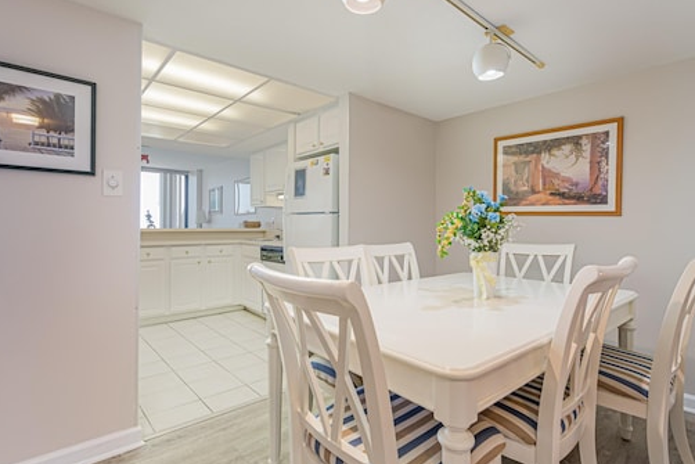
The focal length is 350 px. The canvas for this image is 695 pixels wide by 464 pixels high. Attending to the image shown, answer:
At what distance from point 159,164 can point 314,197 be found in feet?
12.7

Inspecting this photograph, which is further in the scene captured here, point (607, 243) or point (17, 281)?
point (607, 243)

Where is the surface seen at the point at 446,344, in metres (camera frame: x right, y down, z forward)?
(0.28, 0.32, 0.96)

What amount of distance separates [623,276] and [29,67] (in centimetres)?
245

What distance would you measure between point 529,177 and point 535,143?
28cm

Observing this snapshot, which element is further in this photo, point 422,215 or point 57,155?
point 422,215

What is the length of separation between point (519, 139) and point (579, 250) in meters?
1.02

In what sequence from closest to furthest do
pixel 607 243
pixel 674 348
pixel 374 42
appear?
pixel 674 348 < pixel 374 42 < pixel 607 243

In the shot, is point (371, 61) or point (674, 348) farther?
point (371, 61)

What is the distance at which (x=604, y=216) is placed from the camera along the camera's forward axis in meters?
2.46

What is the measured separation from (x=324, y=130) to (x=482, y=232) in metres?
2.08

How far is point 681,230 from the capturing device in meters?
2.13

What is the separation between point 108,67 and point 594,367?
2.51 metres

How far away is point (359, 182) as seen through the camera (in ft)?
9.78

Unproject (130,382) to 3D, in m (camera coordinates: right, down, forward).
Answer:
(-1.11, 0.78, 1.85)

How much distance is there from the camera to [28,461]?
158 cm

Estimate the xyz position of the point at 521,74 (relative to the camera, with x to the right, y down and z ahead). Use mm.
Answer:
(1240, -1117, 2434)

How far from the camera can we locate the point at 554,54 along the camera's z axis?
2143 mm

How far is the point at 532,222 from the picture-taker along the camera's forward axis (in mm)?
2849

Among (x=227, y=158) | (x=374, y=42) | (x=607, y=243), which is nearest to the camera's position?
(x=374, y=42)

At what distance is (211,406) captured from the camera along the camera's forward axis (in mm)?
2172

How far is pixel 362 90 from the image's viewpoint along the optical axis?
2.87 meters

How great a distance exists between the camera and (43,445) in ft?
5.34
